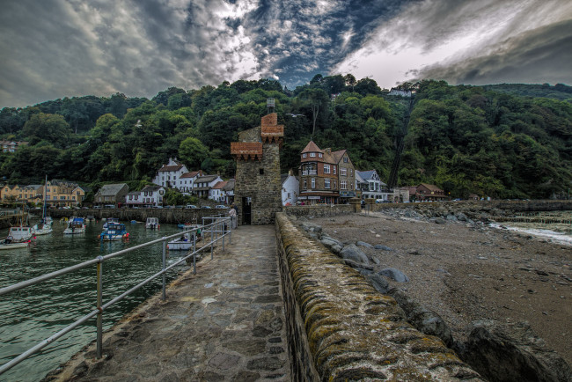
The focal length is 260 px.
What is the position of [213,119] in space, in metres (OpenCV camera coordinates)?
(-20.85, -20.60, 73.50)

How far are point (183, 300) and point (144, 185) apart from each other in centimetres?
7192

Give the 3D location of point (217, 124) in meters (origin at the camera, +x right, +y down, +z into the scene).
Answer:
(-18.57, -18.09, 69.69)

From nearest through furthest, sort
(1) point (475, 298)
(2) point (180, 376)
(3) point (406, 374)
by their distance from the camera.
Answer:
(3) point (406, 374) → (2) point (180, 376) → (1) point (475, 298)

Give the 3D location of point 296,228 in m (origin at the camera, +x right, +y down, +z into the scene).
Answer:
(0.33, 1.21, 8.29)

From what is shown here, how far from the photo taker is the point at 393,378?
1226 mm

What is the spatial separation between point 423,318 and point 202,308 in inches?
145

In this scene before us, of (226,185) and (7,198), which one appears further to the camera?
(7,198)

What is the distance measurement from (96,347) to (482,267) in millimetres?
12586

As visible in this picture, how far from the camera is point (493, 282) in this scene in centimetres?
860

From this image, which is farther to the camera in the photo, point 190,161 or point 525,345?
point 190,161

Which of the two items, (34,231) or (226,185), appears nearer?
(34,231)

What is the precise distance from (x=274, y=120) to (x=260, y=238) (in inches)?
394

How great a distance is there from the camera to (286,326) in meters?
3.76

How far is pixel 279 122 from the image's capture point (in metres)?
58.4

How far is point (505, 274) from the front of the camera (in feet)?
31.3

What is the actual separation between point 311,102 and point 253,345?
66.4 metres

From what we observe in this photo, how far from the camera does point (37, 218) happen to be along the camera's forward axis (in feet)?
165

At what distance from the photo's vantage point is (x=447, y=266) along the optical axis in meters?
10.2

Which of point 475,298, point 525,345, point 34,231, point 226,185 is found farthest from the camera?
point 226,185

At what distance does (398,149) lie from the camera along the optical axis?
77.8 metres

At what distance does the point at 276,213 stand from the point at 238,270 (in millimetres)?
9789

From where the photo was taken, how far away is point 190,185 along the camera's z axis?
64438 mm
